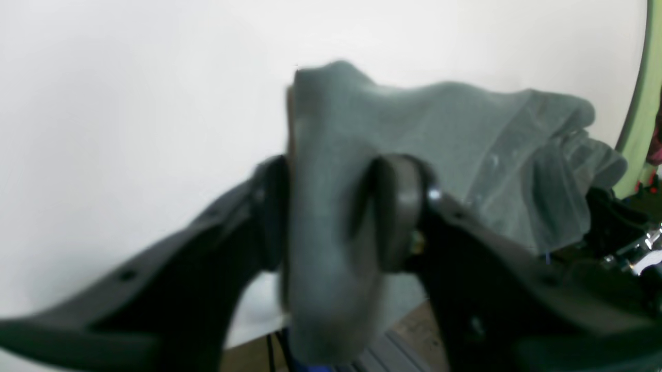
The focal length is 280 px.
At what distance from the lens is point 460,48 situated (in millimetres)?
166

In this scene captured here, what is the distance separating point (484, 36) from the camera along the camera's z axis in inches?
6.89
